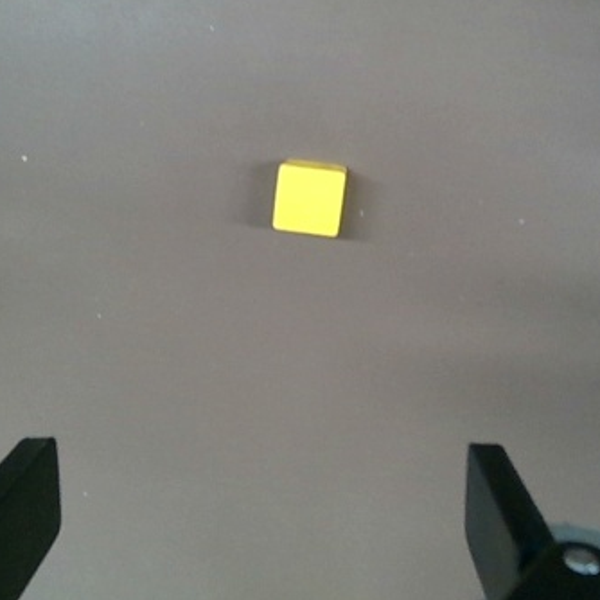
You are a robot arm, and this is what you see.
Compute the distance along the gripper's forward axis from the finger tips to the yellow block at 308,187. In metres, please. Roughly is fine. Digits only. 0.37
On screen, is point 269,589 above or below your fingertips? below
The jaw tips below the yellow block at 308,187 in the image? yes
